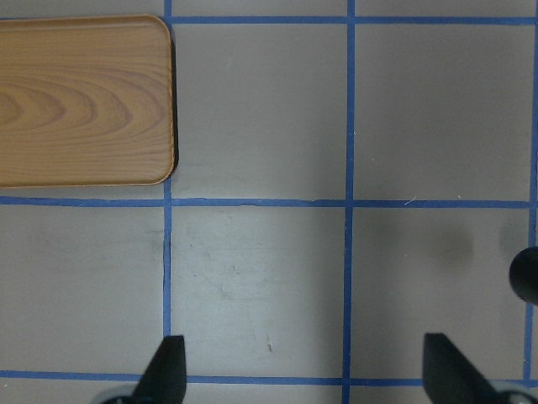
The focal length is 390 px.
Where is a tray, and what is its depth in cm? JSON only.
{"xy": [87, 83], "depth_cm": 51.5}
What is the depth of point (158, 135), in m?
0.514
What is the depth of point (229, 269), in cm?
52.2
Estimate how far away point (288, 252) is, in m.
0.519
